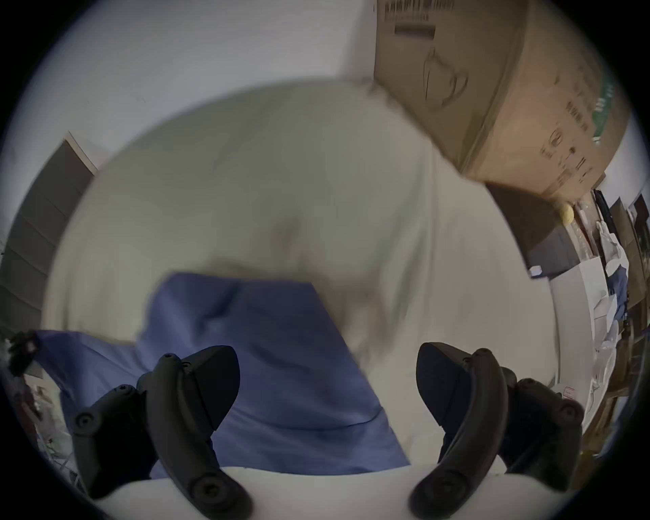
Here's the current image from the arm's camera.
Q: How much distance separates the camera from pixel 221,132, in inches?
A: It's 10.1 in away.
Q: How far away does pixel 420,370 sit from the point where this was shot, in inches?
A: Pixel 420,370 sits about 3.4 in away.
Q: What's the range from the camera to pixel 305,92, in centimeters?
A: I'd say 33.3 cm.
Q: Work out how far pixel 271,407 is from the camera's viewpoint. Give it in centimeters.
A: I'd estimate 10.5 cm.
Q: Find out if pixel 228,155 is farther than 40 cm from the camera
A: No.
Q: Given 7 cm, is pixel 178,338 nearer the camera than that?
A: No.
